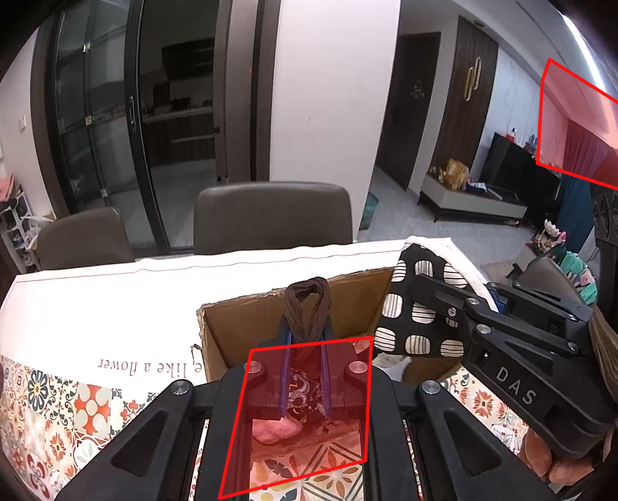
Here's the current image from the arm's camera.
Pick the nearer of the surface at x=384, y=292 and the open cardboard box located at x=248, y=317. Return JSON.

{"result": "open cardboard box located at x=248, y=317"}

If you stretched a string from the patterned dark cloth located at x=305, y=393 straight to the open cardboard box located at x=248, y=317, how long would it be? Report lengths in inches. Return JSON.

{"result_in": 3.9}

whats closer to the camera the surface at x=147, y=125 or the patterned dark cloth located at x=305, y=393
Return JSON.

{"result": "patterned dark cloth located at x=305, y=393"}

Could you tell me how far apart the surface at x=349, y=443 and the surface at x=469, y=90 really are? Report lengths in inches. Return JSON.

{"result_in": 107.9}

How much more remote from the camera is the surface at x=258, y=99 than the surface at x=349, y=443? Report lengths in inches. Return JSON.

{"result_in": 26.2}

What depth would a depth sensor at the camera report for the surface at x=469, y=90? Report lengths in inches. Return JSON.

{"result_in": 56.6}

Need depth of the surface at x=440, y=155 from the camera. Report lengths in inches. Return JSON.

{"result_in": 79.8}

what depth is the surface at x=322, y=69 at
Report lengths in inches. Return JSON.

{"result_in": 33.0}

